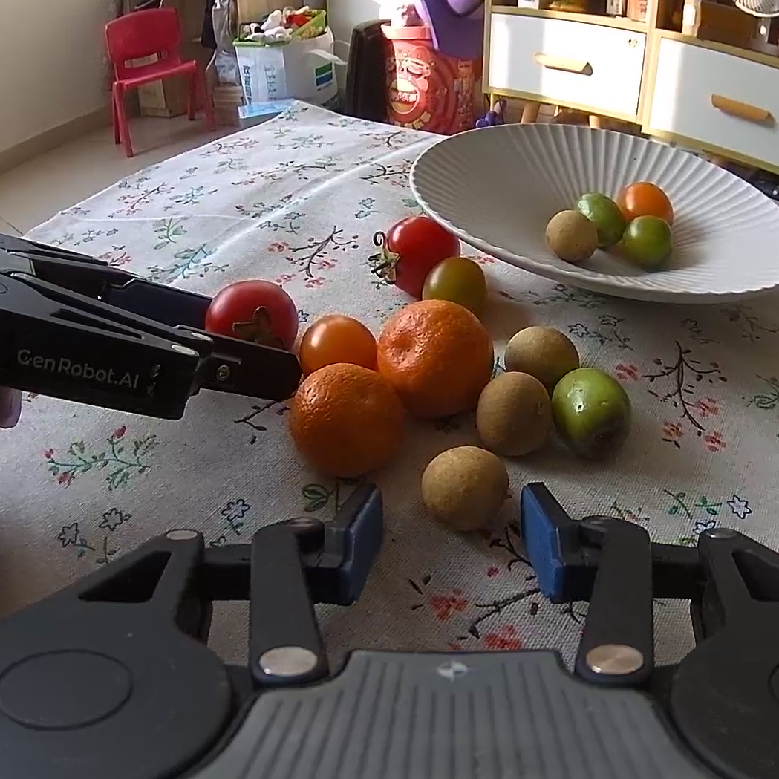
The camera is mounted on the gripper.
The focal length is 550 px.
Query: If the orange tomato @ (638,200) rolls and bumps the small brown round fruit @ (464,481), does the small brown round fruit @ (464,481) get pushed right or left as the camera sees it?
Result: left
Query: To slide the green fruit @ (592,407) toward the small brown round fruit @ (464,481), which way should I push it, right or left, from the camera's view?
Result: left
Query: From the middle of the image, which direction, left or right, should a sideways sweep go so that it reaches the border having never met the green fruit @ (592,407)?
Result: left
